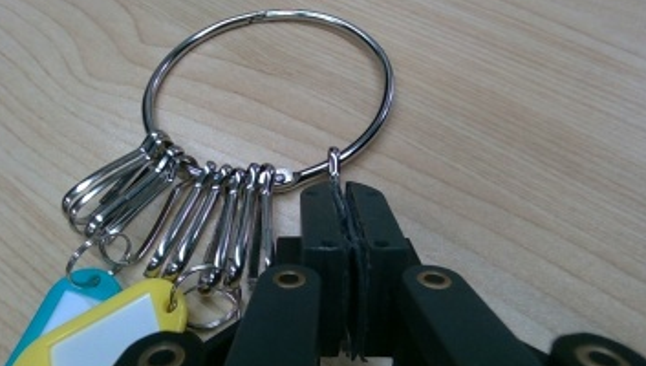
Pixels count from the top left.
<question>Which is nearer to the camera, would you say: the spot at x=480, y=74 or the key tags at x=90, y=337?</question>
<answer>key tags at x=90, y=337</answer>
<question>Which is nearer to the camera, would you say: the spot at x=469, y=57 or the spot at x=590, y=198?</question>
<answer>spot at x=590, y=198</answer>
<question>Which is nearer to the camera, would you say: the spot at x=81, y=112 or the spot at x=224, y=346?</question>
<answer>spot at x=224, y=346</answer>
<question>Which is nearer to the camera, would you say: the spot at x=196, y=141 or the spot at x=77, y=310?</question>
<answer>spot at x=77, y=310</answer>
